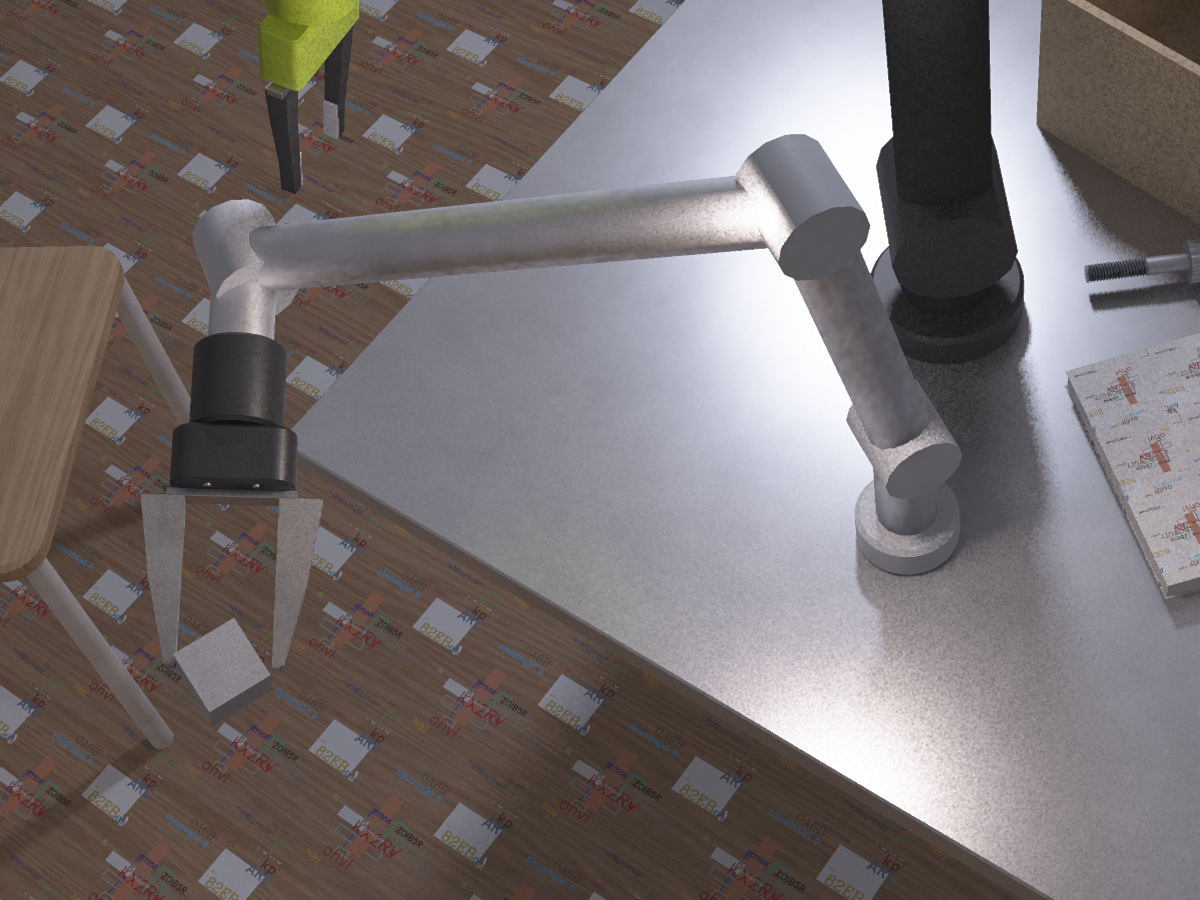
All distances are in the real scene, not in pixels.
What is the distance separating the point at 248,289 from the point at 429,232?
0.553 ft

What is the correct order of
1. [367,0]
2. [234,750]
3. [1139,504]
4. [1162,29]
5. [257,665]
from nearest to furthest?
1. [257,665]
2. [1139,504]
3. [1162,29]
4. [234,750]
5. [367,0]

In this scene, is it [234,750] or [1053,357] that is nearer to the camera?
[1053,357]

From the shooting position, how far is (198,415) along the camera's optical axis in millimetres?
1450

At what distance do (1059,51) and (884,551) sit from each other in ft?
1.59

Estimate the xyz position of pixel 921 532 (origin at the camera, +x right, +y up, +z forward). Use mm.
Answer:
(251, -65, 1593)

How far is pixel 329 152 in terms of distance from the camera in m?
3.02

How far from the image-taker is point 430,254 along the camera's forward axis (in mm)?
1398

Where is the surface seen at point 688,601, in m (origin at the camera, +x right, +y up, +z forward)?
(0.071, -0.121, 1.629)

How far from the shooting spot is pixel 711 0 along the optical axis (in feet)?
6.57

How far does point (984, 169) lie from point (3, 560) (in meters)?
1.12

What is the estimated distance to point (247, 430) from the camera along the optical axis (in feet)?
4.75

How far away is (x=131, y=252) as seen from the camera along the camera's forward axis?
296.8 centimetres

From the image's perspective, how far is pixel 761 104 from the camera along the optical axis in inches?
75.44

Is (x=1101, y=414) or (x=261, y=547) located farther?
(x=261, y=547)

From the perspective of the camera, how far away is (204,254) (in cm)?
150.3

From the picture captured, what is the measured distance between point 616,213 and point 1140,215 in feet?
2.15

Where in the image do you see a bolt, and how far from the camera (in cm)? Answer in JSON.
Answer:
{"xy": [1151, 265], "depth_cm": 171.5}
